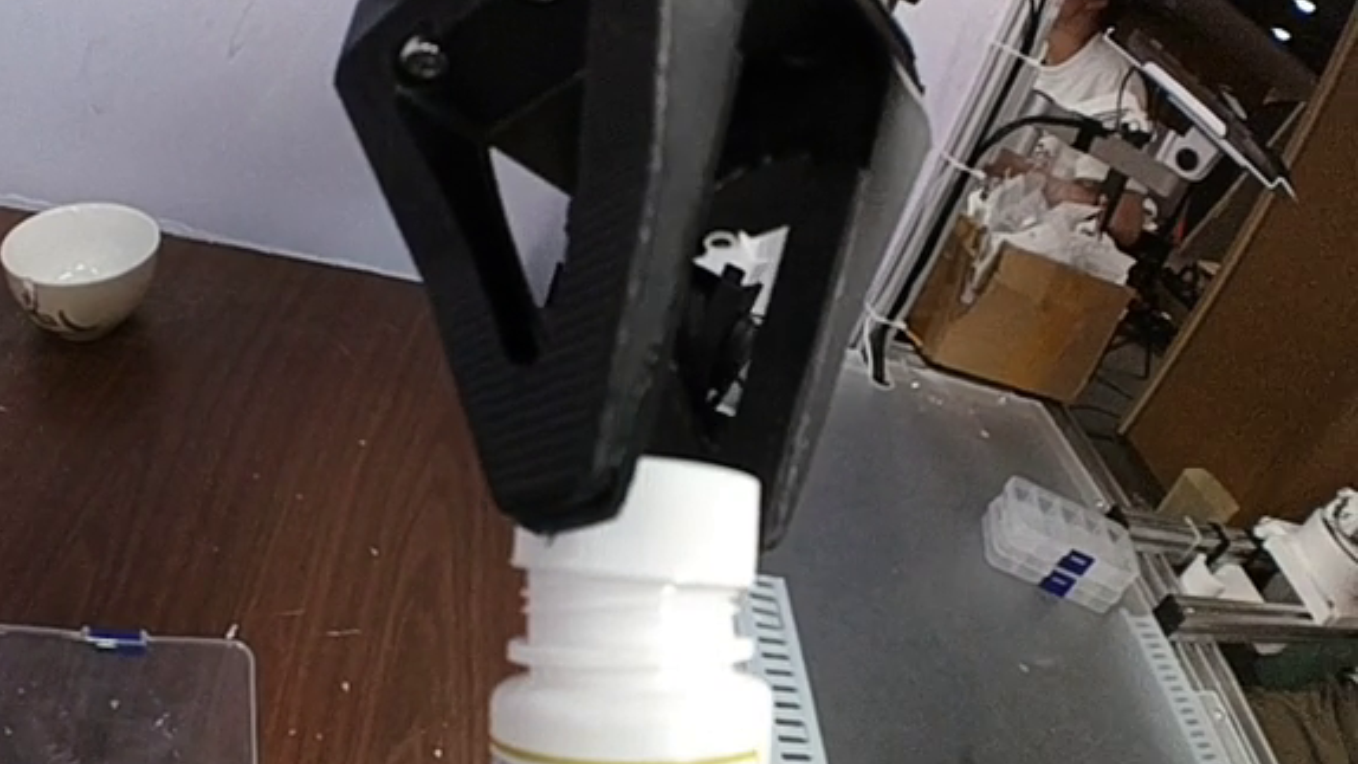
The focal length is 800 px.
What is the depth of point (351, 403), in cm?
50.6
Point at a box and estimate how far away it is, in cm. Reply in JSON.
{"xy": [1030, 327], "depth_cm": 76.5}
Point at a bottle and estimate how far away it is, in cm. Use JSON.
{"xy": [630, 736], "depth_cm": 7.3}
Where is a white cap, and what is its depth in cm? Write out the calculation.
Position in the image: (687, 523)
Opposite edges: (633, 577), (645, 459)
Apparent size = sqrt((645 - 633)^2 + (577 - 459)^2) = 119 px
Physical size: about 1.2 cm
Distance = focal length * physical size / apparent size = 800 * 1.2 / 119 = 8.1 cm
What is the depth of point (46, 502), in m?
0.364
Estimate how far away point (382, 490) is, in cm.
45.7
